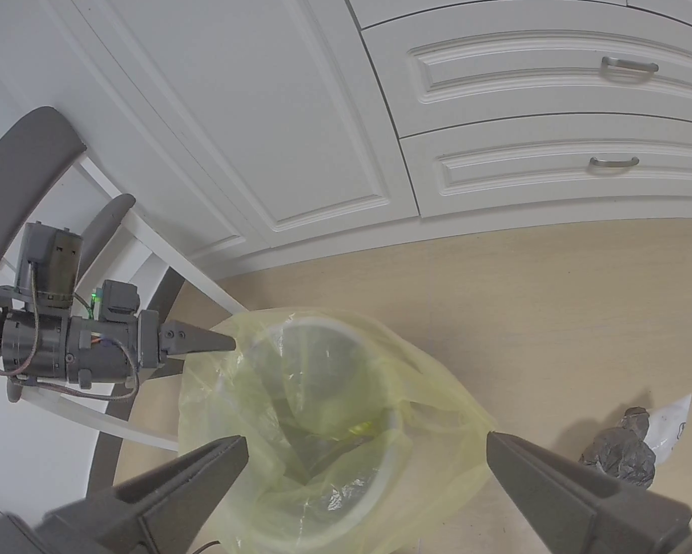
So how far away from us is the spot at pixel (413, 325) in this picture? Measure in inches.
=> Roughly 19.3in.
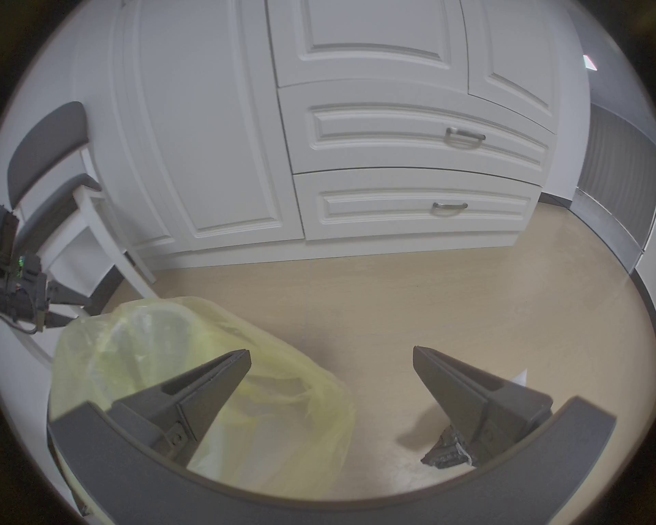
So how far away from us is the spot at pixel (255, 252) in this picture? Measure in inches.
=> Roughly 21.0in.
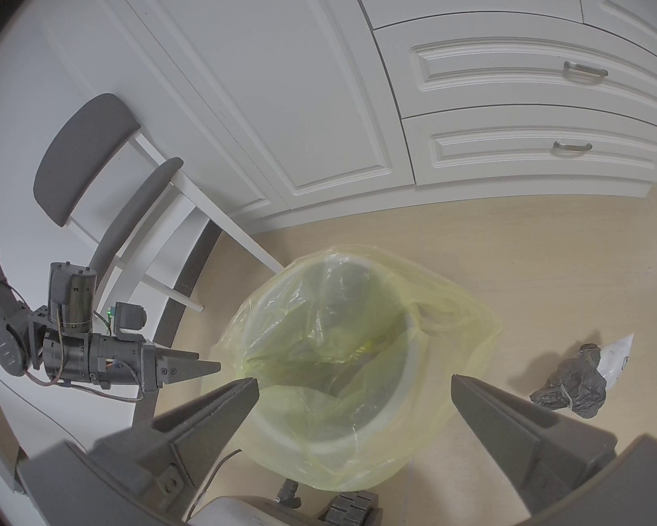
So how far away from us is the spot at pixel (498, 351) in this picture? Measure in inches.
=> Roughly 11.5in.
